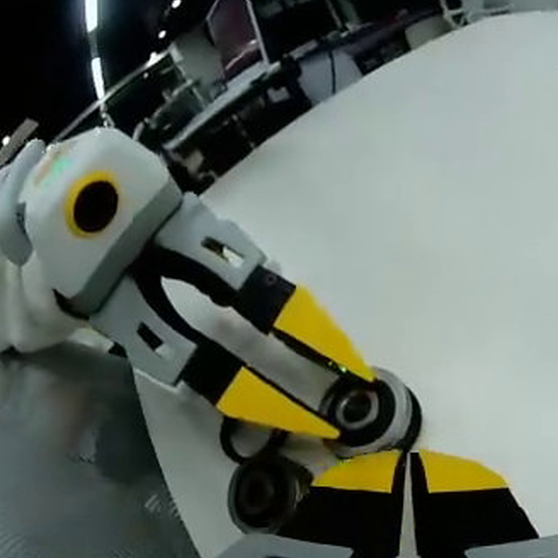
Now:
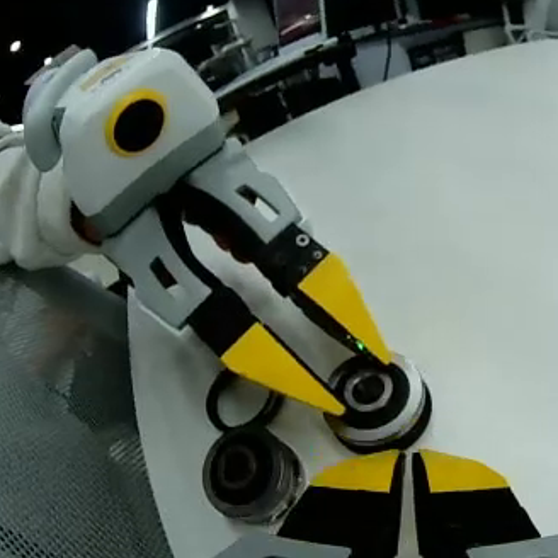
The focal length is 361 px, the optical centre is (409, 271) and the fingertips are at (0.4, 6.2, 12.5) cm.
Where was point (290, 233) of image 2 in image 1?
[257, 275]
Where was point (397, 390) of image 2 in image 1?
[383, 404]
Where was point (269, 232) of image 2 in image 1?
[238, 278]
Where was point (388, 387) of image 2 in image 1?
[375, 402]
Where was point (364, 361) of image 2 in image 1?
[350, 382]
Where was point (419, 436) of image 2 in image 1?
[415, 438]
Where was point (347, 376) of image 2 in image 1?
[337, 399]
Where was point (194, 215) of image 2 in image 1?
[171, 271]
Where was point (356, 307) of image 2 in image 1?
[331, 333]
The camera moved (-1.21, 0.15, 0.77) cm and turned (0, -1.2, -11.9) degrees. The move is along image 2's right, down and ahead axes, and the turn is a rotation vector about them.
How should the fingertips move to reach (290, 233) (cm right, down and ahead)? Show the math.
In image 1: (257, 275)
Lens distortion: too large to triangulate
Depth by eye ~ 14.3 cm
Right of the camera ~ -4.9 cm
Down from the camera ~ -1.5 cm
Offset = (right, down, depth) - fingertips = (-4.9, -1.5, 14.3) - (0.4, 6.2, 12.5) = (-5.3, -7.7, 1.8) cm
Between the fingers? no
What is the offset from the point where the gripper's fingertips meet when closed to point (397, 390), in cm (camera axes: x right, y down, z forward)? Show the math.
In image 1: (383, 404)
Lens distortion: small
With the camera's turn undone = (383, 404) rotated by (0, 1.2, 11.9) degrees = (364, 396)
Shift in x = 364 - 397 = -33 px
Pixels from centre = 364 - 409 = -45 px
Depth = (focal length * move right - pixels from centre * move ahead) / shift = (361 * (-1.21) - (-45) * 0.77) / (-33) = (-436.81 - (-34.65)) / (-33) = -402.16 / (-33) = 12.2 cm
Right of the camera ~ -0.4 cm
Down from the camera ~ 4.2 cm
Offset = (right, down, depth) - fingertips = (-0.4, 4.2, 12.2) - (0.4, 6.2, 12.5) = (-0.8, -2.0, -0.3) cm
Between the fingers? no
